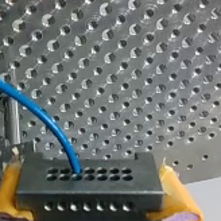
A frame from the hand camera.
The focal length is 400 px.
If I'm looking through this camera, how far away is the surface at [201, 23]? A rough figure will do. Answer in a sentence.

The camera is separated from the surface at [201, 23] by 307 mm.

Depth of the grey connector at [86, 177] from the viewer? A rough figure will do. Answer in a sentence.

From the lens, the grey connector at [86, 177] is about 125 mm away.

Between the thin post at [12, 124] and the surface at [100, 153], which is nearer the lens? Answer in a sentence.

Comparing the surface at [100, 153] and the thin post at [12, 124], the smaller distance from the camera belongs to the thin post at [12, 124].

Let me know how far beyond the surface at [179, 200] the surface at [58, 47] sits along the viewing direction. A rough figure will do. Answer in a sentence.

Along the optical axis, the surface at [58, 47] is offset behind the surface at [179, 200] by 167 mm.

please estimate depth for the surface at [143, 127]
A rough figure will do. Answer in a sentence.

From the lens, the surface at [143, 127] is about 365 mm away.

